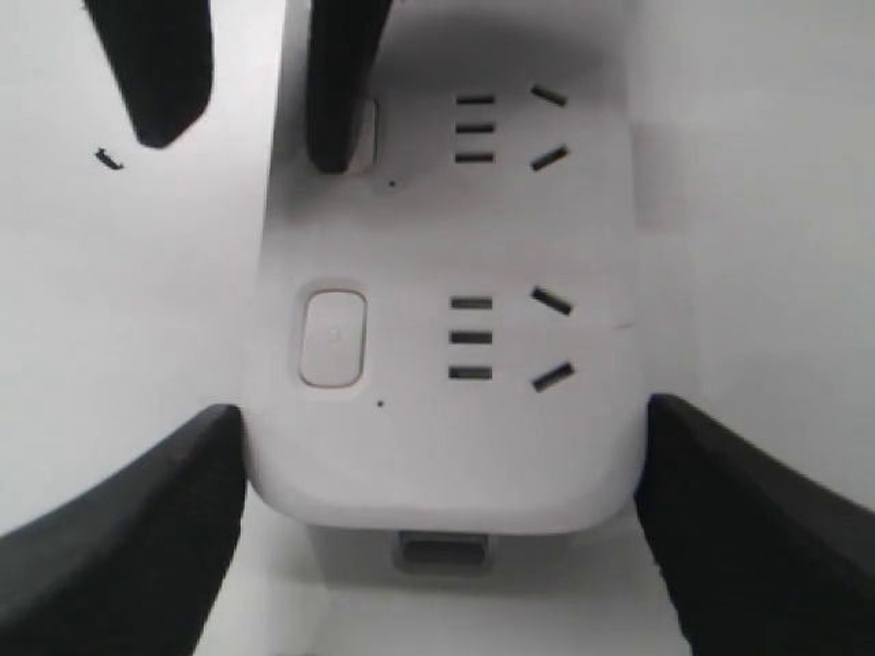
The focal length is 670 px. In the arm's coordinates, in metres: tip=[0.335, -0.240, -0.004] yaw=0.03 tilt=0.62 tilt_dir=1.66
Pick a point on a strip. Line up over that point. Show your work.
Strip: at (438, 451)
Where the gripper would land: (444, 476)
Offset right in the picture ~ 0.000 m
Offset up in the picture ~ 0.004 m
Picture right, in the arm's axes = (cos(yaw), sin(yaw)) = (cos(0.03), sin(0.03)) = (1.000, 0.030)
Picture up, in the arm's axes = (-sin(yaw), cos(yaw)) = (-0.030, 1.000)
Move = offset right * picture right + offset up * picture up = 0.000 * (1.000, 0.030) + 0.004 * (-0.030, 1.000) = (0.000, 0.004) m
Target = tip + move = (0.335, -0.240) + (0.000, 0.004) = (0.335, -0.236) m
Distance to move = sqrt(0.000**2 + 0.004**2) = 0.004 m
Lined up before moving (within 0.02 m)? 0.004 < 0.02, so yes
